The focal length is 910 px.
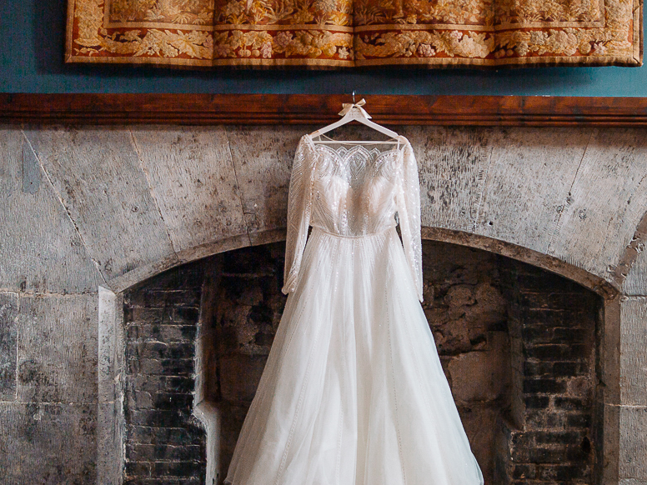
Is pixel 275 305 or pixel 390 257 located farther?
pixel 275 305

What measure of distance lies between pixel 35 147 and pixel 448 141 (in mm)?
1608

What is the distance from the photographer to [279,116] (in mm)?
3446

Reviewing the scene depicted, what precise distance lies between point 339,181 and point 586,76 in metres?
1.04

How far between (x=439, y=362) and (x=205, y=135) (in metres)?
1.29

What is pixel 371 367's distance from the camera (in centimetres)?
324

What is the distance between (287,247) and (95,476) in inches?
46.2

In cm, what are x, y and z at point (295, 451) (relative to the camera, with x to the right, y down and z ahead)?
(-9, 71, 310)

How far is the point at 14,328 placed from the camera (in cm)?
359

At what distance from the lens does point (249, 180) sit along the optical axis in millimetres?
3516

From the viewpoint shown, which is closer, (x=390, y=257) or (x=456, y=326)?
(x=390, y=257)

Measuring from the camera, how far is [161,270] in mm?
3573

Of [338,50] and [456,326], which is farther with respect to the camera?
[456,326]

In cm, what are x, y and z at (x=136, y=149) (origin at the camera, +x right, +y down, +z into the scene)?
(-72, -36, 354)

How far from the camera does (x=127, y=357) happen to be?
3.86m

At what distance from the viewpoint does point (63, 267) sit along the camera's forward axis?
3581 mm

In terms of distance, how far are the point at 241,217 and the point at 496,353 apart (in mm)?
1353

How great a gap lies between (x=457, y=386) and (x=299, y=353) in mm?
1097

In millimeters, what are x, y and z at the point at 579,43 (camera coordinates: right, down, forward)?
(962, -746, 3335)

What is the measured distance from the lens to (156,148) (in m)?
3.54

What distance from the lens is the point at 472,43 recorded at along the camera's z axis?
3367 millimetres
